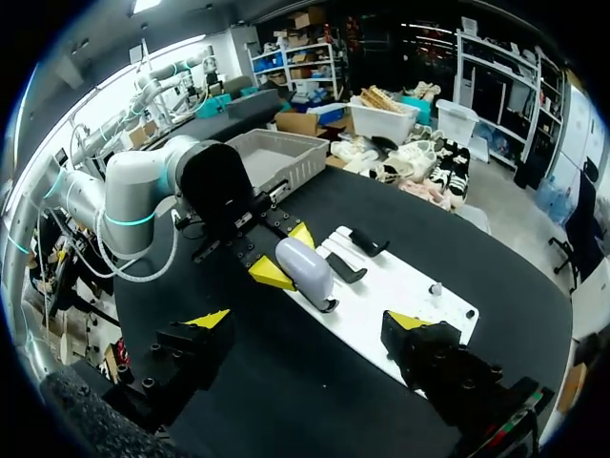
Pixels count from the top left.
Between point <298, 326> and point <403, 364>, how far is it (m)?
0.225

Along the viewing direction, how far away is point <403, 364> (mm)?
68

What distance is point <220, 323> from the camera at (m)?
0.084

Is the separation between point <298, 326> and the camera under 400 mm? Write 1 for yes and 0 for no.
1

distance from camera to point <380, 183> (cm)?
45.6

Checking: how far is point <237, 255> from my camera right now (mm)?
172

